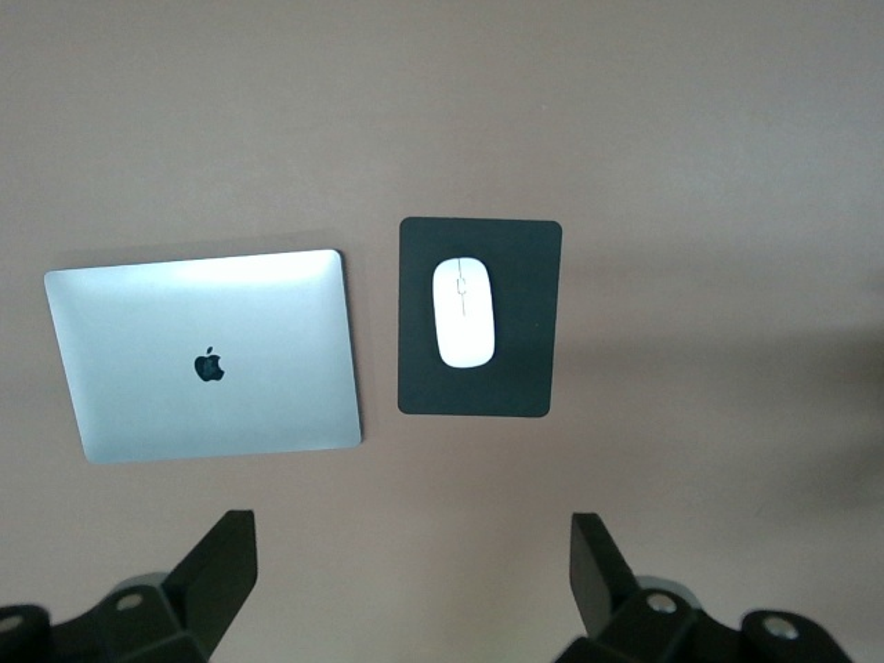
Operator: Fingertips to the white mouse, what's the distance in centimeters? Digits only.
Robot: 38.3
